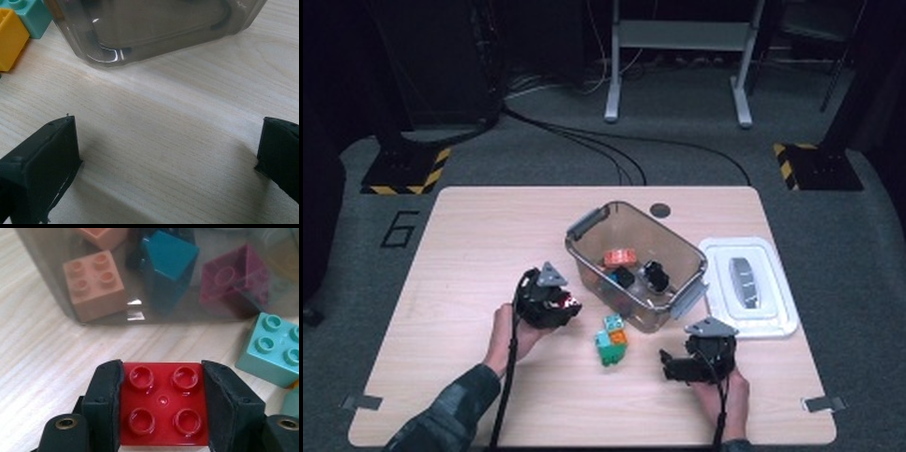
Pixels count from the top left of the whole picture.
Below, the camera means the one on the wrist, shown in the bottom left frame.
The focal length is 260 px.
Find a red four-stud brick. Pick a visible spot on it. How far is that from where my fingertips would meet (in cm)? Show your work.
Where the fingertips would meet: at (161, 387), depth ~ 11.4 cm
Red four-stud brick: at (161, 406), depth ~ 9.4 cm
Forward = object depth - fingertip depth = 9.4 - 11.4 = -2.0 cm
Right of the fingertips ~ -0.2 cm
Down from the fingertips ~ 0.6 cm
Total distance = sqrt(forward**2 + right**2 + down**2) = sqrt((-2.0)**2 + (-0.2)**2 + 0.6**2) = 2.1 cm
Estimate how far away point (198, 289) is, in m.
0.138
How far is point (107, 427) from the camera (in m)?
0.075
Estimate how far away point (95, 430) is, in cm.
7.5
